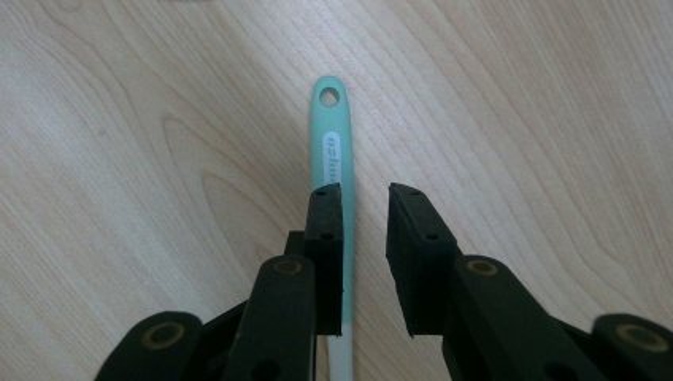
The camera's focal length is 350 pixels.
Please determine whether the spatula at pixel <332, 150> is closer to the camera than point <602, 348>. no
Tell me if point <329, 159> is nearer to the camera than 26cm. yes
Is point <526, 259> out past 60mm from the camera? yes
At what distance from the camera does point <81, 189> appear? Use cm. 14.4cm
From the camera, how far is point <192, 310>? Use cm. 15.2cm
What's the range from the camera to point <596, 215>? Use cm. 15.4cm
